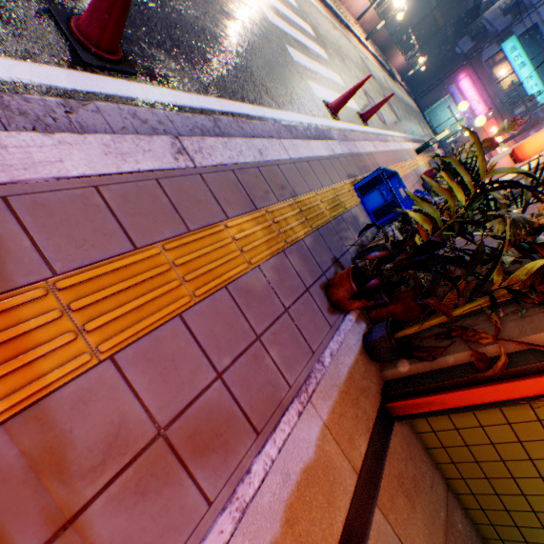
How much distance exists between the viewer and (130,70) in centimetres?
214

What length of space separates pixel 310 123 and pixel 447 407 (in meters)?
4.15

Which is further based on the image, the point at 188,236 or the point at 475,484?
the point at 475,484

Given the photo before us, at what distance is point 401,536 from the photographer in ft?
5.82

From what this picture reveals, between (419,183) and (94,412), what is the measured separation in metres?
9.85

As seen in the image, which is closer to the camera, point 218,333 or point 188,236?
point 218,333

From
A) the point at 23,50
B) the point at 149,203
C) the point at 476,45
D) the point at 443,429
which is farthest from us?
the point at 476,45

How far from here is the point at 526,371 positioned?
1.78m

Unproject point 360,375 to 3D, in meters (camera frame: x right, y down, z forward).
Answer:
(0.65, 0.76, 2.22)

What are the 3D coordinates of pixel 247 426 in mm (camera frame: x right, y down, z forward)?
(-113, 699, 1349)

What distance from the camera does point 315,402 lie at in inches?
68.9

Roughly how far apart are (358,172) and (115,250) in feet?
13.5

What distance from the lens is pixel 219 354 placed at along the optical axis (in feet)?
4.63

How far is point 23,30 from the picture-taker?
5.54 ft

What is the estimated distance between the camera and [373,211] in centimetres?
399

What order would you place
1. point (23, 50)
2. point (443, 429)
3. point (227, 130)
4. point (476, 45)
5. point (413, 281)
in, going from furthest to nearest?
point (476, 45) → point (413, 281) → point (227, 130) → point (443, 429) → point (23, 50)

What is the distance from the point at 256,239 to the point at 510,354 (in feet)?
5.75

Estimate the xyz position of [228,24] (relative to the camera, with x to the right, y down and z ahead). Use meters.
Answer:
(-0.57, -3.15, 4.00)

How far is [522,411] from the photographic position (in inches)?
79.3

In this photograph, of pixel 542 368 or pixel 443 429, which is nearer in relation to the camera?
pixel 542 368

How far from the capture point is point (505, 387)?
183cm

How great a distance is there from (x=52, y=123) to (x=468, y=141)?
44.9m

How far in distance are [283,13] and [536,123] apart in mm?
15203
